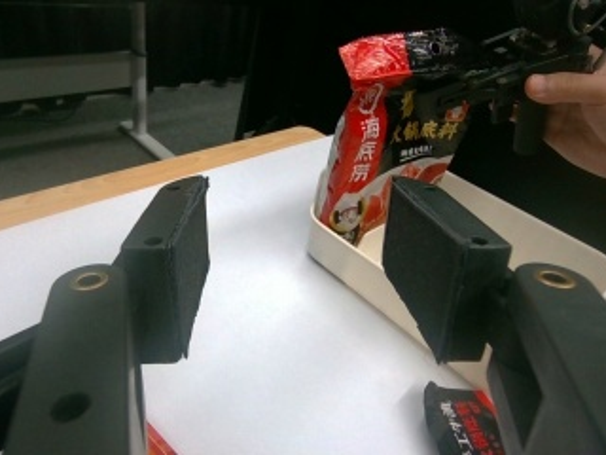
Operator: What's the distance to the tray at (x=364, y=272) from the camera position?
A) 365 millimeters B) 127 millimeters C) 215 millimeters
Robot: A) 365 millimeters
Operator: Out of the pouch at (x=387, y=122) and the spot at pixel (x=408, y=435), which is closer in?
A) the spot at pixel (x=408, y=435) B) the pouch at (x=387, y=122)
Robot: A) the spot at pixel (x=408, y=435)
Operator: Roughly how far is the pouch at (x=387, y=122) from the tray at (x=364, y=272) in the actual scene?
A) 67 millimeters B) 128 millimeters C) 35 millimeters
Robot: B) 128 millimeters
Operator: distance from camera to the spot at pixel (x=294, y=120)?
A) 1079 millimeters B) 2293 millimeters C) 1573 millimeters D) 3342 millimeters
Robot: C) 1573 millimeters
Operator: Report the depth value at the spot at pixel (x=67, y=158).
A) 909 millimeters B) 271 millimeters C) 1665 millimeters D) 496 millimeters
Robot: C) 1665 millimeters
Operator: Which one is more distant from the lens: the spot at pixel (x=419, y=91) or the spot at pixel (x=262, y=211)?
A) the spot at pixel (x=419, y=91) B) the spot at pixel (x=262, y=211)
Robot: B) the spot at pixel (x=262, y=211)
